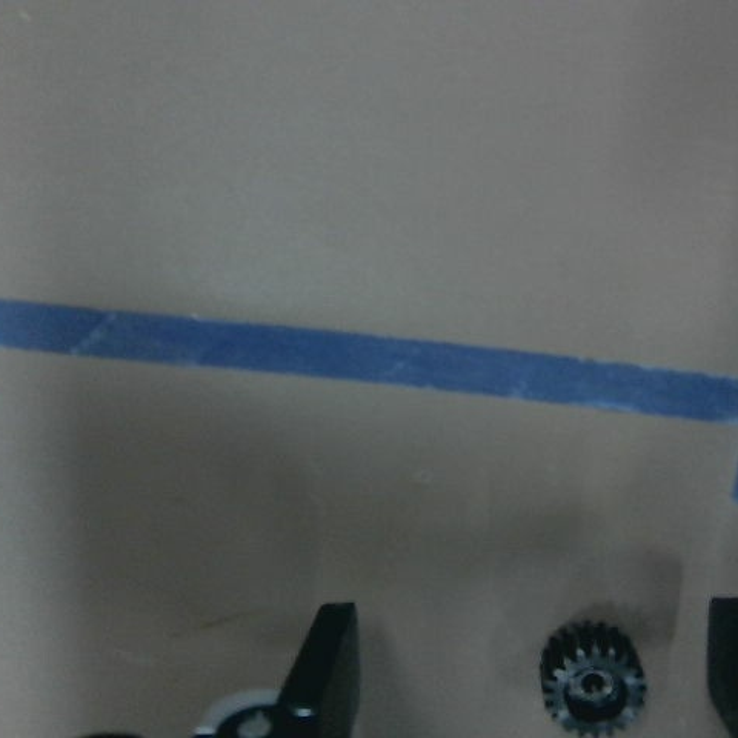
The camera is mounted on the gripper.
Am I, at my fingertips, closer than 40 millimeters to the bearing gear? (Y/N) Y
